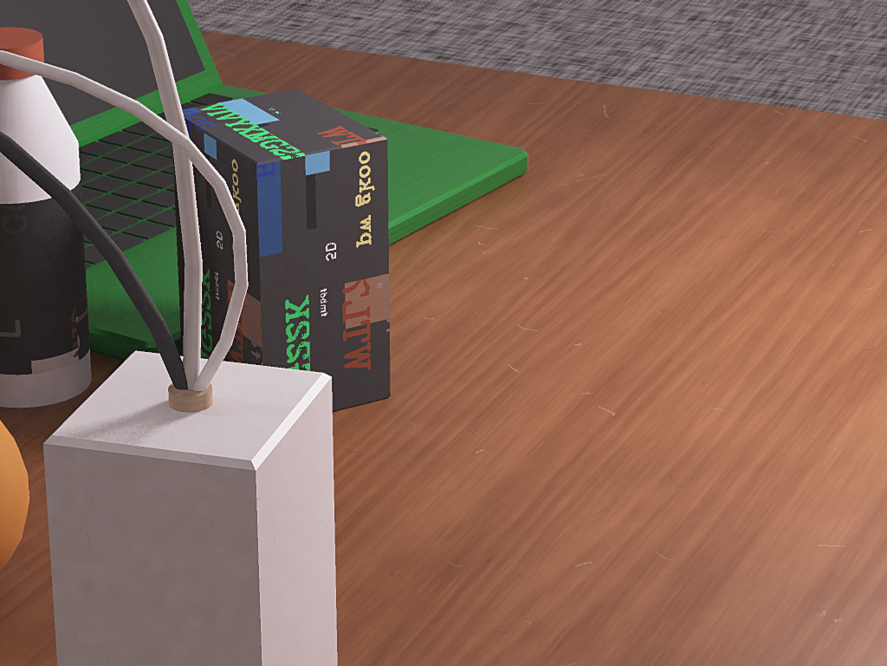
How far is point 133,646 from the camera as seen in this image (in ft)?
2.709

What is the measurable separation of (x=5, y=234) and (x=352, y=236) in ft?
0.461

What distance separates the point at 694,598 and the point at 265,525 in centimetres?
24.9

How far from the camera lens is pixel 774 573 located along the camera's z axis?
1.023 m

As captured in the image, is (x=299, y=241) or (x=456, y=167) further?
(x=456, y=167)

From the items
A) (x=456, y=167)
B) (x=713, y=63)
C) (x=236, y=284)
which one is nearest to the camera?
(x=236, y=284)

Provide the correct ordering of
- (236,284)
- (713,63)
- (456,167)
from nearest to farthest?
(236,284), (456,167), (713,63)

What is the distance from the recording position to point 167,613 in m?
0.818

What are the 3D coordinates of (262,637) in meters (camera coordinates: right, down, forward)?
(-0.053, 0.089, 0.813)

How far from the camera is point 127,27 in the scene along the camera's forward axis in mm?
1476

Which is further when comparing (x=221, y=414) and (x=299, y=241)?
(x=299, y=241)

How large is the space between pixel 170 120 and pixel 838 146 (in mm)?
703

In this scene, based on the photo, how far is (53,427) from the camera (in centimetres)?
114.2

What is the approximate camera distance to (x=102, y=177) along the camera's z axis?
54.28 inches

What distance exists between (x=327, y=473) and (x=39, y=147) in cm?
31.6

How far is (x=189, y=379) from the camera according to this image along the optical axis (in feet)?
2.707

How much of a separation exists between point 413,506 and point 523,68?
2.554 m

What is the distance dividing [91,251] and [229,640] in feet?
1.631

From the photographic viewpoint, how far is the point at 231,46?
1.625 metres

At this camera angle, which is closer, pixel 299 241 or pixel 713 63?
pixel 299 241

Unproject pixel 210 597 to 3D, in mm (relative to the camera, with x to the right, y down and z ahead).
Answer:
(-68, 77, 812)

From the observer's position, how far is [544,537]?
105.0 cm

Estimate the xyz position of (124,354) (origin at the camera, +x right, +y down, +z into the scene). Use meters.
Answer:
(-0.137, 0.009, 1.198)
